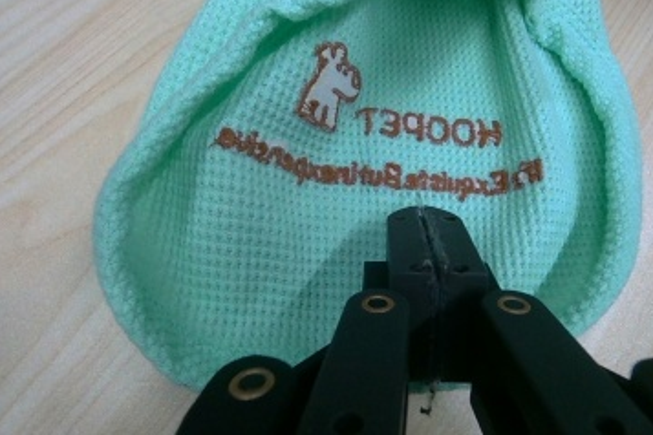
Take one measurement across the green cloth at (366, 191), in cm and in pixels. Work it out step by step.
True size ≈ 14.4 cm
Endpoints: (103, 191), (639, 191)
Apparent size = 639 - 103 = 536 px
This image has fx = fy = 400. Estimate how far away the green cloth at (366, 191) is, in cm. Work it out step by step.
Depth = focal length * true size / apparent size = 400 * 14.4 / 536 = 10.7 cm
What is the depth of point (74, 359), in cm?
10.0
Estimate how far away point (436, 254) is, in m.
0.080
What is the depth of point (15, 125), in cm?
11.4
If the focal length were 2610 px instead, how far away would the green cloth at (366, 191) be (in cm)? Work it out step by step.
Depth = focal length * true size / apparent size = 2610 * 14.4 / 536 = 70.1 cm
